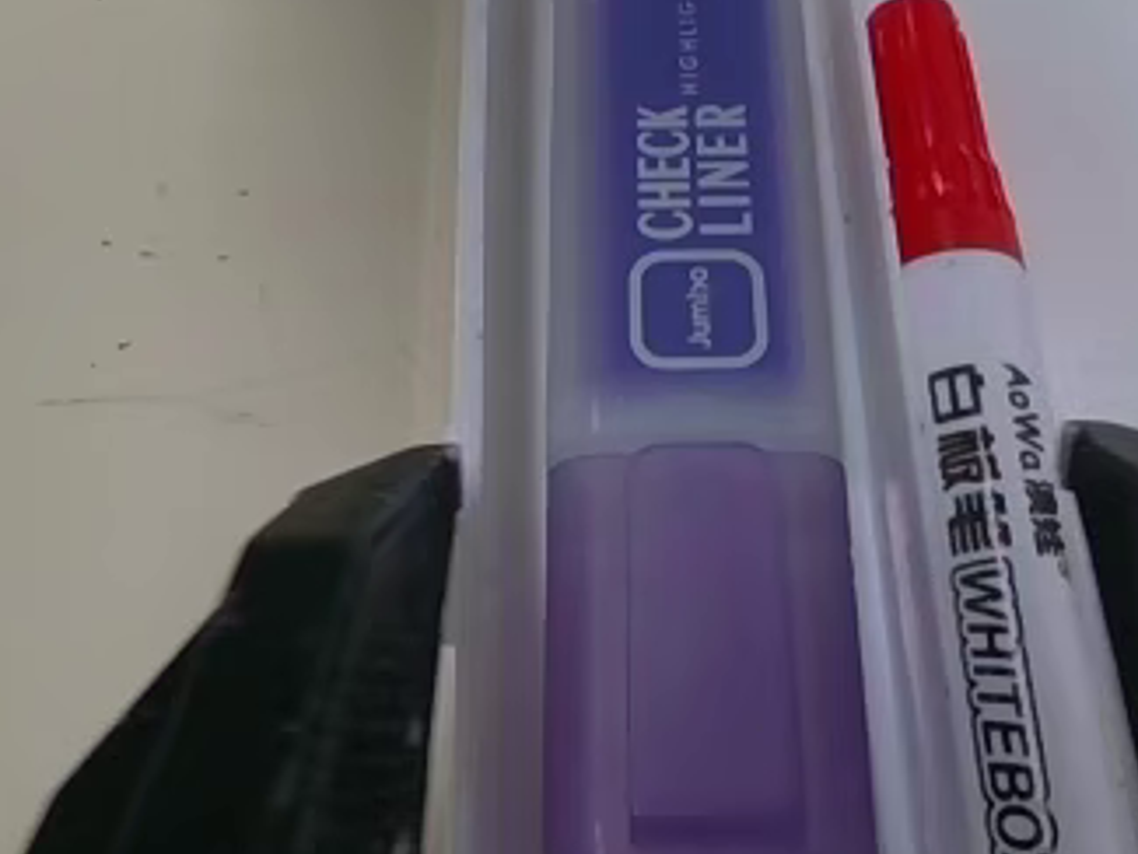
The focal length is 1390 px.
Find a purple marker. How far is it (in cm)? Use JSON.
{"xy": [702, 652], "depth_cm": 10.8}
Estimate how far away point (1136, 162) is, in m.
0.145
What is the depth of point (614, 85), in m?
0.134
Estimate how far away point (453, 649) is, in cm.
11.8
